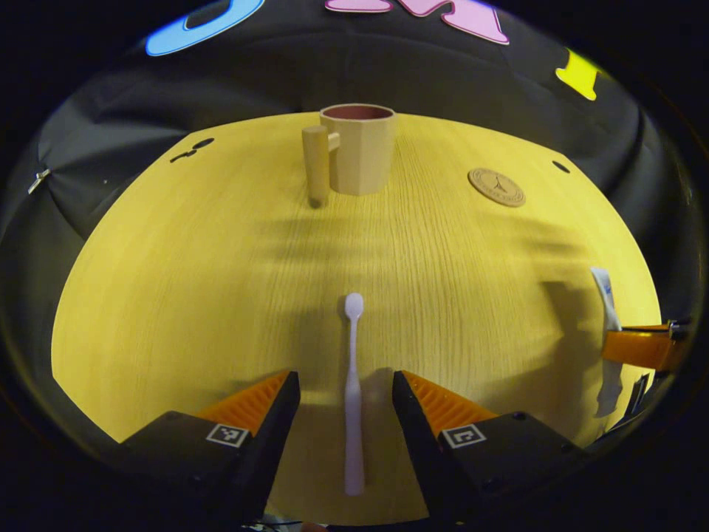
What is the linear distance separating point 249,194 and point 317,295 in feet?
0.564

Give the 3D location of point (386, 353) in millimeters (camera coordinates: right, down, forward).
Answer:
(23, 69, 154)

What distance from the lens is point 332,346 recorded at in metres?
0.157

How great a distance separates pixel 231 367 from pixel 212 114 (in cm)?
61.7

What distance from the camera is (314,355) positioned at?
15.2 cm

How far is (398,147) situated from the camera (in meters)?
0.320

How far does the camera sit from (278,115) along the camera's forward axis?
428 millimetres

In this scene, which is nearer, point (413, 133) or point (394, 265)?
point (394, 265)

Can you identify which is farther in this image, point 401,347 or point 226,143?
point 226,143

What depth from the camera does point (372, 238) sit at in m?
0.213

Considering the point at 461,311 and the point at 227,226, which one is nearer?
the point at 461,311

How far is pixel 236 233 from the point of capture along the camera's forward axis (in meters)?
0.216

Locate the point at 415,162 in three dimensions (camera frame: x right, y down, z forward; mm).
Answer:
(86, -165, 295)

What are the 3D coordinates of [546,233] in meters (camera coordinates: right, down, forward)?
(0.249, -0.049, 0.229)

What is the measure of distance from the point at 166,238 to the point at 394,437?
1.037 ft

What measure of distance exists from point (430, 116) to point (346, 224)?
452 millimetres

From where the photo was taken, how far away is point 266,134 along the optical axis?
0.359 meters

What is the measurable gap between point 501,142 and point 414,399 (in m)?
0.570

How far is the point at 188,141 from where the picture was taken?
1.277 feet

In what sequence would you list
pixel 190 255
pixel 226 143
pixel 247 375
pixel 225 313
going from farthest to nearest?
pixel 226 143
pixel 190 255
pixel 225 313
pixel 247 375

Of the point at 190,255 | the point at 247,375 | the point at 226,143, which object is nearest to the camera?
the point at 247,375

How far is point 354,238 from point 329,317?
0.086m

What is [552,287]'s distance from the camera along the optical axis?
0.607ft
